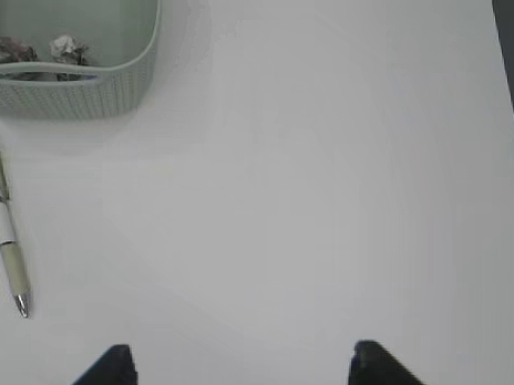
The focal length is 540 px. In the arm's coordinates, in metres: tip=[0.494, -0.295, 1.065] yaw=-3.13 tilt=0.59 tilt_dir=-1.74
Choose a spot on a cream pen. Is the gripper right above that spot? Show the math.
Cream pen: at (1, 225)
Going straight down, the gripper lands at: (188, 339)
Offset right in the picture: about -0.135 m
Offset up in the picture: about 0.085 m
Picture right, in the arm's axes = (cos(yaw), sin(yaw)) = (cos(-3.13), sin(-3.13)) = (-1.000, -0.012)
Picture up, in the arm's axes = (-sin(yaw), cos(yaw)) = (0.012, -1.000)
Move = offset right * picture right + offset up * picture up = -0.135 * (-1.000, -0.012) + 0.085 * (0.012, -1.000) = (0.136, -0.083) m
Goal = tip + move = (0.494, -0.295) + (0.136, -0.083) = (0.630, -0.378) m
Distance to move = sqrt(0.136^2 + (-0.083)^2) = 0.159 m
Lined up (within 0.02 m)? 0.159 >= 0.02, so no
